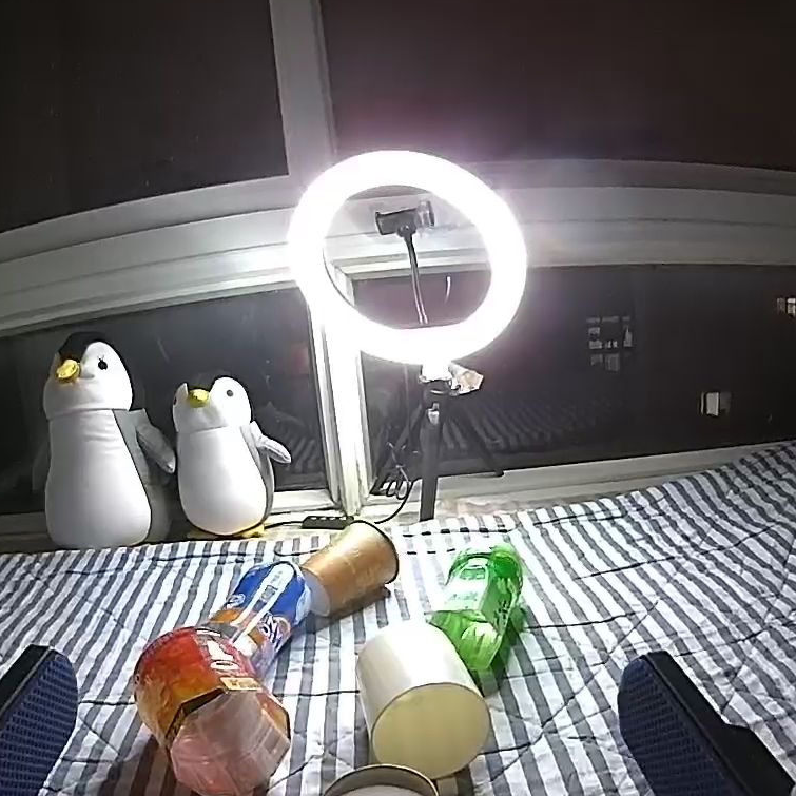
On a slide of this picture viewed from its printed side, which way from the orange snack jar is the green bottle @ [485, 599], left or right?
Right.
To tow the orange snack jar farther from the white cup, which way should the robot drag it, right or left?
Left.
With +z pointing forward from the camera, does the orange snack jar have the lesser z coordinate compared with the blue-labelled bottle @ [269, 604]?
Yes.
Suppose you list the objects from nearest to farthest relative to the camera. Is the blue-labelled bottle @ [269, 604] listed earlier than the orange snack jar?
No.
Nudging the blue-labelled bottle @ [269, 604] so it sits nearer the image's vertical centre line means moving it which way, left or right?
Right.
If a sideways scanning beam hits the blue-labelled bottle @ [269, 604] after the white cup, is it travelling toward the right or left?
Left.
